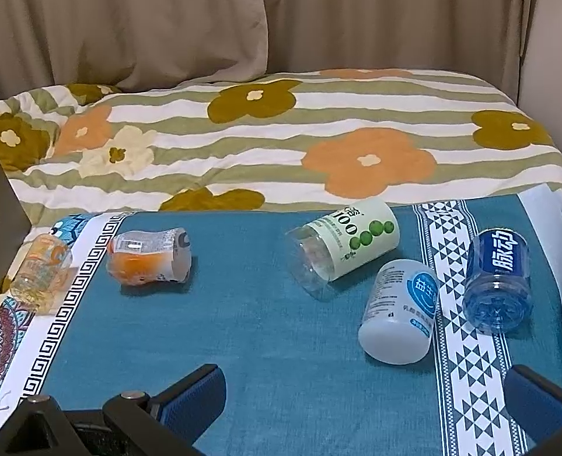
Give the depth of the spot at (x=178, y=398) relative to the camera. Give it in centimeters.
10.2 cm
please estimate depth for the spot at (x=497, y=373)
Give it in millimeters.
329 mm
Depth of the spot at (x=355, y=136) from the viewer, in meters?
1.020 m
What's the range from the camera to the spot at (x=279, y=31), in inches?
56.2 in
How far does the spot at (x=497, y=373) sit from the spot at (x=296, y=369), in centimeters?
17.9 cm
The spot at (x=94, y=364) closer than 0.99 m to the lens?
yes
